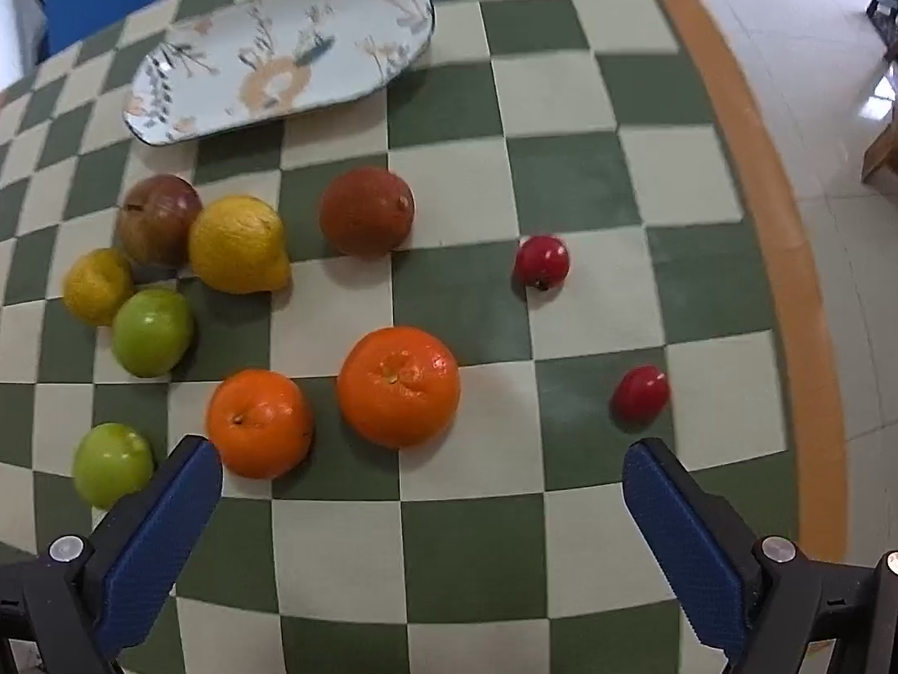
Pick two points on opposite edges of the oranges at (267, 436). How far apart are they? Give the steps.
Real span ≈ 6.1 cm
Edge pixels: (232, 375), (288, 471)
Span in the image = √((288 − 232)² + (471 − 375)²) = 111 px
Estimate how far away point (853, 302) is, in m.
0.892
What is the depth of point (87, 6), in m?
0.783
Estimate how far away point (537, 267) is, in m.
0.277
